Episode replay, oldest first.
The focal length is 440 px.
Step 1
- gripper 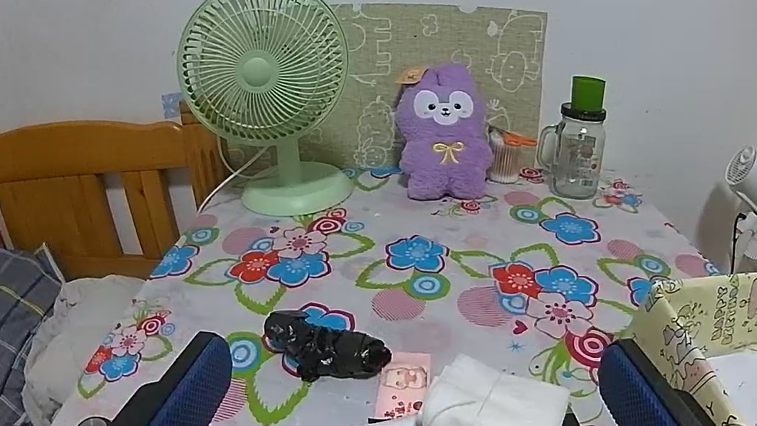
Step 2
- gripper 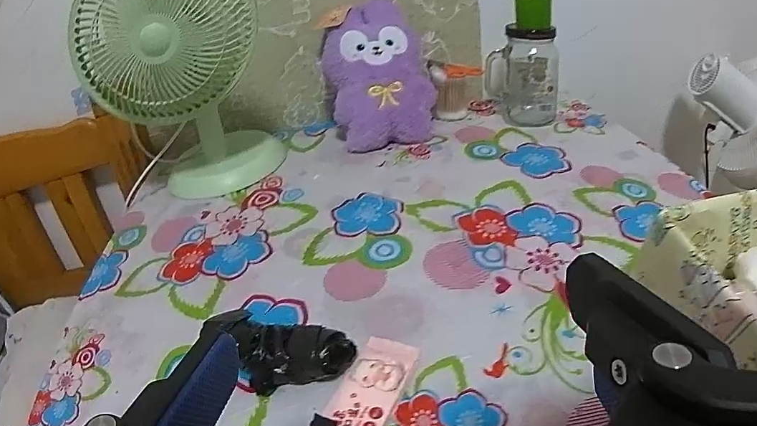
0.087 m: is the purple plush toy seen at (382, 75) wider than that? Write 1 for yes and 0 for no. 1
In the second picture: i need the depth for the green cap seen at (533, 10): ~0.530 m.
